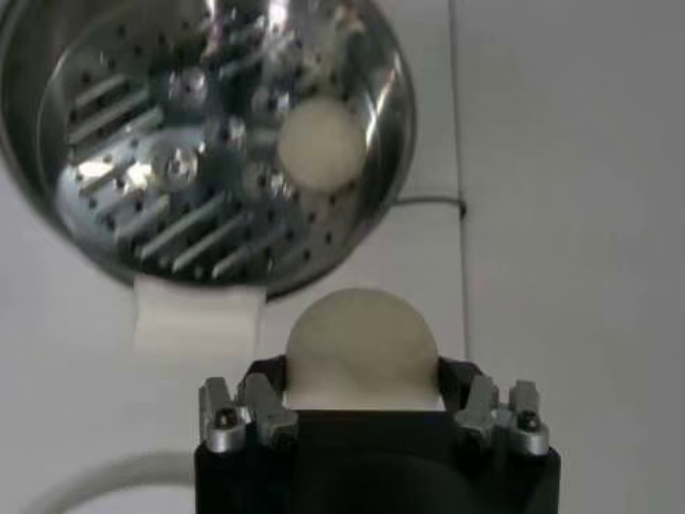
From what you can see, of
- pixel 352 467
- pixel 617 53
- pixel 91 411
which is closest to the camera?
pixel 352 467

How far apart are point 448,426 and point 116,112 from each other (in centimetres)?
36.3

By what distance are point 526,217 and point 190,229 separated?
1.444 ft

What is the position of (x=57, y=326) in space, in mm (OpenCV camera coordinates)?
(-288, 70, 457)

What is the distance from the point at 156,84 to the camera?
39.1cm

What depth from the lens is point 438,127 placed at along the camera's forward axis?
0.623 meters

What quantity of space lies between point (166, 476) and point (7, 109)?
0.354 m

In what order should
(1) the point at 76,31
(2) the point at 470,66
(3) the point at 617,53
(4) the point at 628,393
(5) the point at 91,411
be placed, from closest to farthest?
(1) the point at 76,31 < (5) the point at 91,411 < (4) the point at 628,393 < (2) the point at 470,66 < (3) the point at 617,53

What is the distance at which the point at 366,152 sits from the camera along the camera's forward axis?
0.386 meters

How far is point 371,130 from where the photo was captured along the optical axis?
15.04 inches

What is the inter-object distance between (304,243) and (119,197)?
0.152m

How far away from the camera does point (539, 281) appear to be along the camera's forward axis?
0.593 meters

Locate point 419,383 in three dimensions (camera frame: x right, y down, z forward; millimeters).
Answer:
(36, 59, 214)

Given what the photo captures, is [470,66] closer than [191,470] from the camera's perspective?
No

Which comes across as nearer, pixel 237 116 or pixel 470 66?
pixel 237 116

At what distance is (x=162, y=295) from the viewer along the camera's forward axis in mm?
296

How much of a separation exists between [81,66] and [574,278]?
60.4 centimetres

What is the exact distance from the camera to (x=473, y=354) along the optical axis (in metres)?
0.551

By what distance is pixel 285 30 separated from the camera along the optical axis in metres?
0.421

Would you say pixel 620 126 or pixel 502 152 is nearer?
pixel 502 152

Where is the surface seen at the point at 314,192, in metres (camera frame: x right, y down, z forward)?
(-0.024, -0.056, 0.394)

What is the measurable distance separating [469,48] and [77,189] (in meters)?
0.542

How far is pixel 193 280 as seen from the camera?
36.2 centimetres
